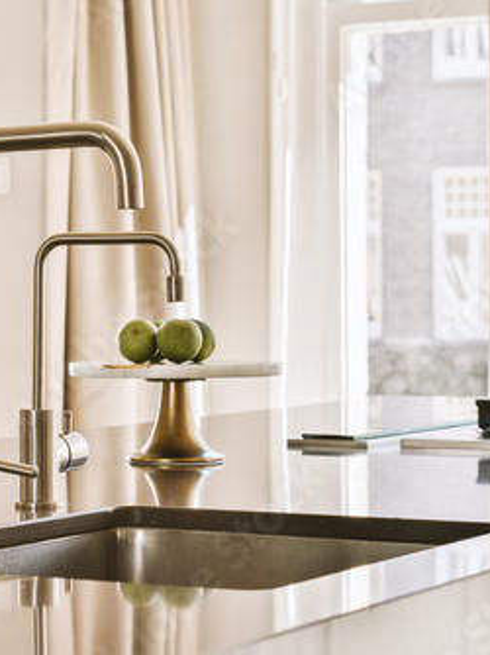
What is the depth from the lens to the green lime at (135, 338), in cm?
337.7
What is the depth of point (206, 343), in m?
3.354
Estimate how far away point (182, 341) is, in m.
3.336
